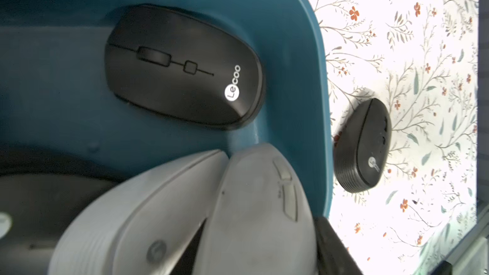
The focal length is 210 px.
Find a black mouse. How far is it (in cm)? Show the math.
Position in the image: (180, 68)
Edge pixels: (169, 115), (203, 21)
Size in pixels = √((203 - 169)² + (115 - 21)²) = 100 px
Physical size ≈ 5.2 cm
Distance = focal length × physical size / size in pixels = 210 × 5.2 / 100 = 10.9 cm
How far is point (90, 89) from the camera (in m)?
0.12
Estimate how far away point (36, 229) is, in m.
0.09
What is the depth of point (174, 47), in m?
0.11
